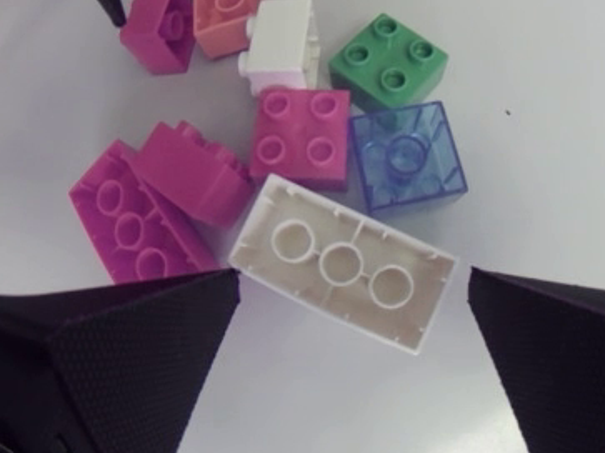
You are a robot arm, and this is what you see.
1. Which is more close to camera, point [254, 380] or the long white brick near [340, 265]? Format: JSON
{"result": "long white brick near [340, 265]"}
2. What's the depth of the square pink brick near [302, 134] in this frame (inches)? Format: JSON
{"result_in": 5}
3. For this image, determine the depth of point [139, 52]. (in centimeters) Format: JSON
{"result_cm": 14}
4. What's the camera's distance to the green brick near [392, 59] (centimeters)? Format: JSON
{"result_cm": 12}
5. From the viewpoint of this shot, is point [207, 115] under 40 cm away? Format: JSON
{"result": true}
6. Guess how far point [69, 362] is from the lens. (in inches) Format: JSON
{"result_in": 2}
